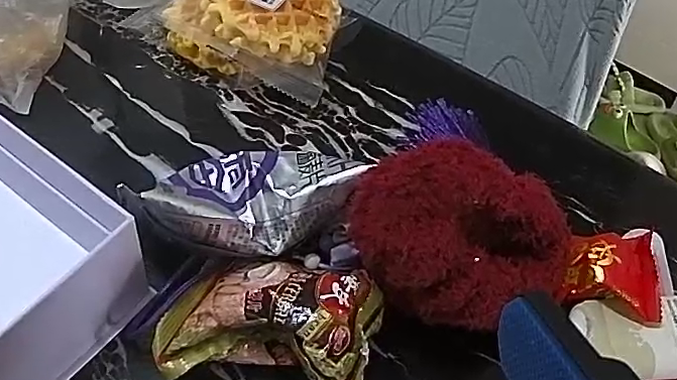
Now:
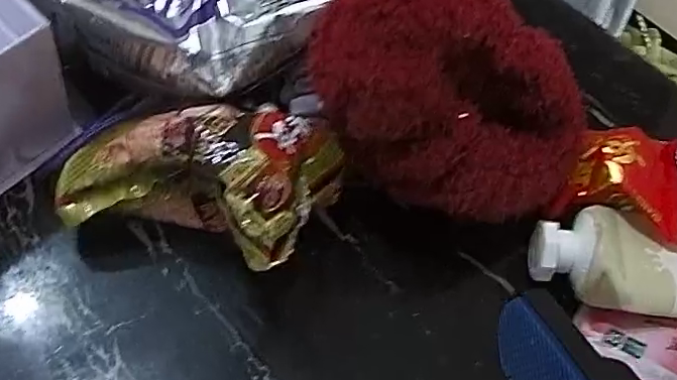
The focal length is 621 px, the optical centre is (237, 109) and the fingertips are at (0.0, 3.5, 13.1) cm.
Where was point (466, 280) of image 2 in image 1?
[485, 373]
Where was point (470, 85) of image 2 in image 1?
[477, 230]
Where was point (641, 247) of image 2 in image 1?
[624, 328]
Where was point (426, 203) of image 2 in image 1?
[450, 323]
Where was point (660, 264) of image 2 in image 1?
[641, 340]
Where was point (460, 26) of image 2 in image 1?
[470, 195]
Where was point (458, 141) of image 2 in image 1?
[474, 279]
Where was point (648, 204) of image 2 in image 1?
[627, 294]
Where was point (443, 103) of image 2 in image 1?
[460, 253]
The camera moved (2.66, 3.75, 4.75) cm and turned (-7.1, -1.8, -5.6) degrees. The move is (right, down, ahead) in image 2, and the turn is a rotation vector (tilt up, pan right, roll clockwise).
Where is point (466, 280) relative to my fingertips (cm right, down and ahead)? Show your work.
In image 1: (485, 373)
Lens distortion: too large to triangulate
Depth by eye ≈ 20.7 cm
Right of the camera ≈ 8.3 cm
Down from the camera ≈ 6.2 cm
Offset = (right, down, depth) - fingertips = (8.3, 6.2, 20.7) - (0.0, 3.5, 13.1) = (8.3, 2.7, 7.6) cm
Would the fingertips close on that exact spot? no
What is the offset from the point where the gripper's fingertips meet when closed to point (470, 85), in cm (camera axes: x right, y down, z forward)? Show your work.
In image 1: (477, 230)
Lens distortion: too large to triangulate
Depth by eye ≈ 18.2 cm
Right of the camera ≈ 7.2 cm
Down from the camera ≈ -0.8 cm
Offset = (right, down, depth) - fingertips = (7.2, -0.8, 18.2) - (0.0, 3.5, 13.1) = (7.2, -4.3, 5.1) cm
Would the fingertips close on that exact spot? no
